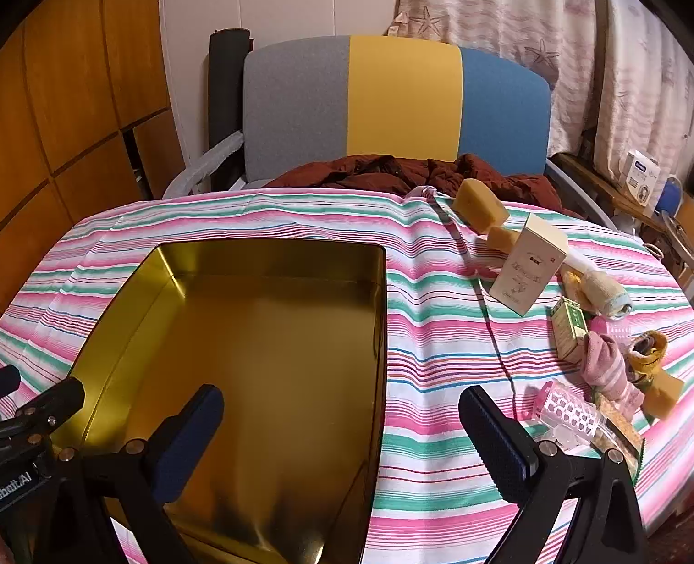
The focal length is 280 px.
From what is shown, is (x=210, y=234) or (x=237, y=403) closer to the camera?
(x=237, y=403)

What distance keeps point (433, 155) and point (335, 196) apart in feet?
1.92

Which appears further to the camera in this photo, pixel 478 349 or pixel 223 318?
pixel 223 318

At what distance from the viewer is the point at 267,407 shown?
0.20 meters

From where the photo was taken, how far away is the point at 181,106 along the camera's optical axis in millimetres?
1010

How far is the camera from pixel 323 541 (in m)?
0.13

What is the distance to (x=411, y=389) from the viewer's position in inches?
8.43

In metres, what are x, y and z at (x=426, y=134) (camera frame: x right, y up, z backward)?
(0.264, 0.492, -0.816)

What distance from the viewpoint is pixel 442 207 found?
15.84 inches

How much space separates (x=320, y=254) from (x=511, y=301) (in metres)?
0.21

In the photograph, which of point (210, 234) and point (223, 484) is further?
point (210, 234)

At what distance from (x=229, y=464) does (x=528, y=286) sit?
31.9 cm

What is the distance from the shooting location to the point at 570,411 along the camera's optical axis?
160 millimetres

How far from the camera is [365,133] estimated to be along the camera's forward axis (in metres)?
0.84

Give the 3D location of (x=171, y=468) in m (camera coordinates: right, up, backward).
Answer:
(-0.051, -0.053, -0.056)

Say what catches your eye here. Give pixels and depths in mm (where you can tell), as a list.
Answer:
- cream box [528,265]: 238 mm
- pink hair roller [567,411]: 161 mm
- dark red garment [411,173]
- green box [569,329]: 230 mm
- pink sock [606,366]
- rolled bandage [610,295]

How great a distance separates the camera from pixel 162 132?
0.97m

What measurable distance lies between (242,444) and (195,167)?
742 mm
